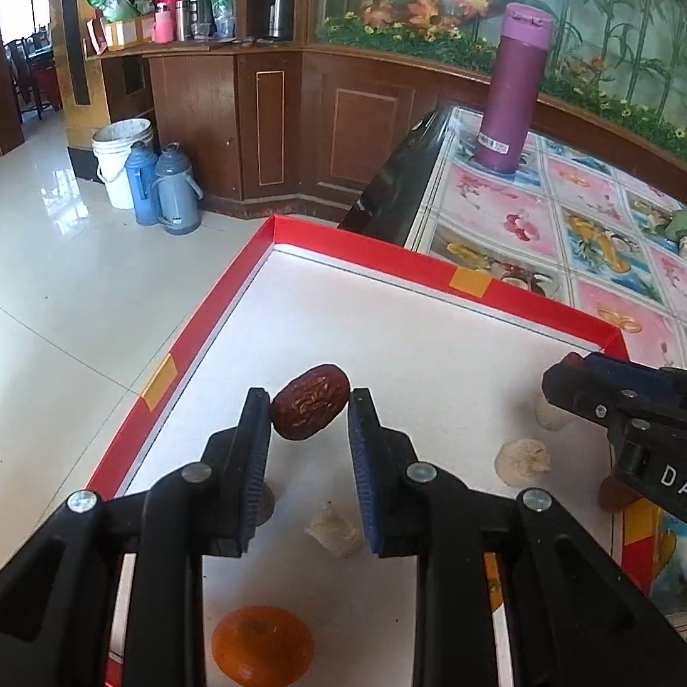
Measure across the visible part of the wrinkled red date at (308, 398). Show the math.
Actual size ≈ 1.8 cm
Edges: (295, 378), (325, 425)
Size in pixels = sqrt((325 - 295)^2 + (425 - 378)^2) = 56 px
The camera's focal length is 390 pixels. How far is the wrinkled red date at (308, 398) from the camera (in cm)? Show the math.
Depth = focal length * actual size / size in pixels = 390 * 1.8 / 56 = 12.5 cm
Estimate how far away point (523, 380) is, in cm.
20.4
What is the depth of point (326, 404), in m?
0.118
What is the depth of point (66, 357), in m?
1.086
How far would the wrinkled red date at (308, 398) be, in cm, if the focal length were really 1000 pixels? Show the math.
Depth = focal length * actual size / size in pixels = 1000 * 1.8 / 56 = 32.1 cm
